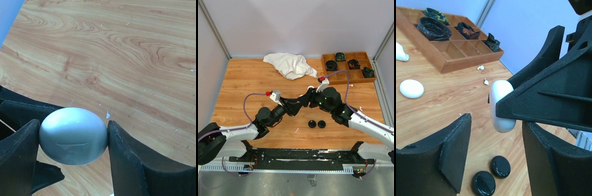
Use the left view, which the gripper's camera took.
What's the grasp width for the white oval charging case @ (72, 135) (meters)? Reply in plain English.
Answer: About 0.045 meters, judging by the image.
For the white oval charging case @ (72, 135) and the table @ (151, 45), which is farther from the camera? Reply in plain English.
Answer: the table
